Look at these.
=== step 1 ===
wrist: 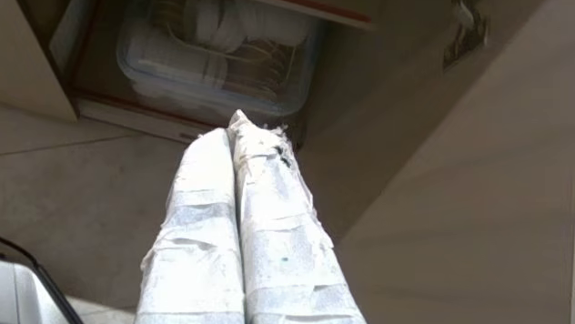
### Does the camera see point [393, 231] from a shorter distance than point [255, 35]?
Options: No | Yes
Yes

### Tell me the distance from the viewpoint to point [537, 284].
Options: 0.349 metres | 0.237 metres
0.349 metres

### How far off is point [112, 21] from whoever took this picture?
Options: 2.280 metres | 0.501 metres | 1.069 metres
1.069 metres

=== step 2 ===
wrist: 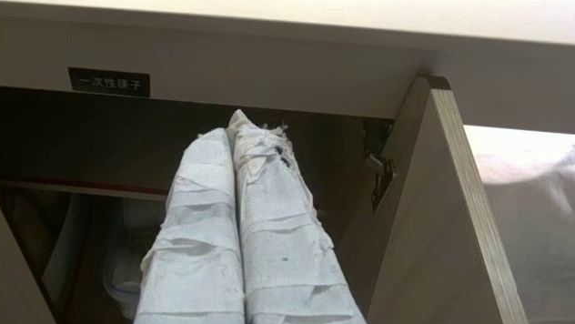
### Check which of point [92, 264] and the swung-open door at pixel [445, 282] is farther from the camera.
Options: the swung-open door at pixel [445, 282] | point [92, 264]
point [92, 264]

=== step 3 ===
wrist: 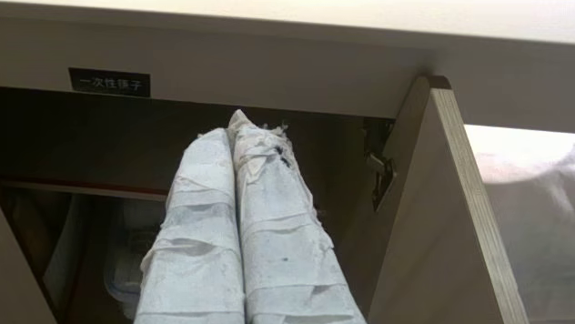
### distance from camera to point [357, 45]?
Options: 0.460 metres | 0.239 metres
0.460 metres

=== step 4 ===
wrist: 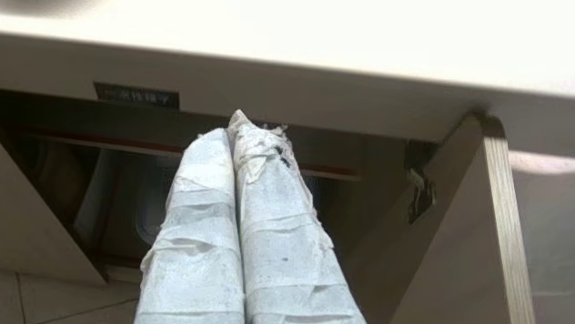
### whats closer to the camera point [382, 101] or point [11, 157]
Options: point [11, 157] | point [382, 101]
point [382, 101]

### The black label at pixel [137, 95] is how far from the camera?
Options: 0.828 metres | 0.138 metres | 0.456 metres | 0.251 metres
0.456 metres

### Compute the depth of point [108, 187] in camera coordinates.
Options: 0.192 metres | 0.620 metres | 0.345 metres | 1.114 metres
1.114 metres

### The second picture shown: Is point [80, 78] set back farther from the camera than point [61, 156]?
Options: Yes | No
No

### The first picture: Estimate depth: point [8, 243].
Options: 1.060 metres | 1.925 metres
1.060 metres

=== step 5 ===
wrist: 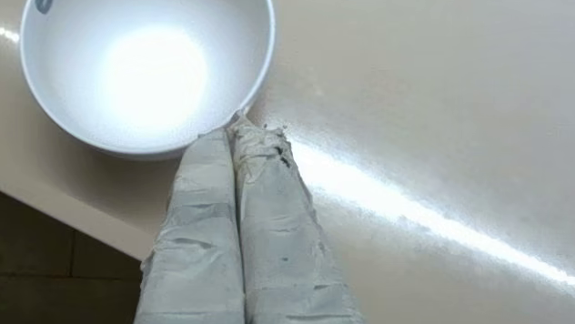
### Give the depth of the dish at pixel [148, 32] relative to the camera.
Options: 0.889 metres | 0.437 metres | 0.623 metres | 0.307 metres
0.307 metres

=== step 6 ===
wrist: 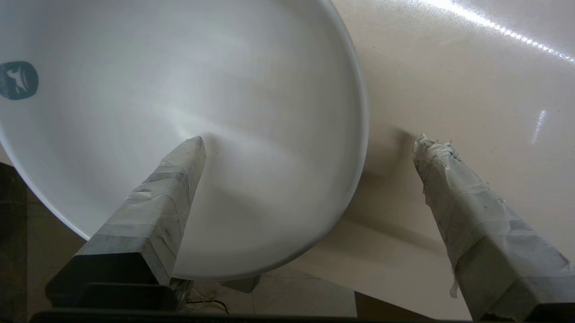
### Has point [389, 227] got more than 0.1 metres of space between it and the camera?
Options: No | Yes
Yes

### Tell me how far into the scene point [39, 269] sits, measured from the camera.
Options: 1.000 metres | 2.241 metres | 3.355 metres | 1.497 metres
1.497 metres

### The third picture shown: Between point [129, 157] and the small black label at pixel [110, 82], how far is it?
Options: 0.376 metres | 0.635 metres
0.376 metres

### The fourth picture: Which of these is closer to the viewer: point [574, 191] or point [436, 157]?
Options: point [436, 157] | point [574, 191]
point [436, 157]

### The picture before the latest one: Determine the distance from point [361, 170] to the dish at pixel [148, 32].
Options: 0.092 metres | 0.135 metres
0.135 metres

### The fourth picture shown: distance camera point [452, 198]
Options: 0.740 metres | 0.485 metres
0.485 metres

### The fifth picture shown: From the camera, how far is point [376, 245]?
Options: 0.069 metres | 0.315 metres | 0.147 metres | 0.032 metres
0.315 metres

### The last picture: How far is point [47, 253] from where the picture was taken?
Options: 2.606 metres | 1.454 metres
1.454 metres

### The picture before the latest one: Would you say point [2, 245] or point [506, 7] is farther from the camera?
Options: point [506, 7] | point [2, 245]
point [2, 245]

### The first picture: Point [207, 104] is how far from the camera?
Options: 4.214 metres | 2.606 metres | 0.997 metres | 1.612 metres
0.997 metres

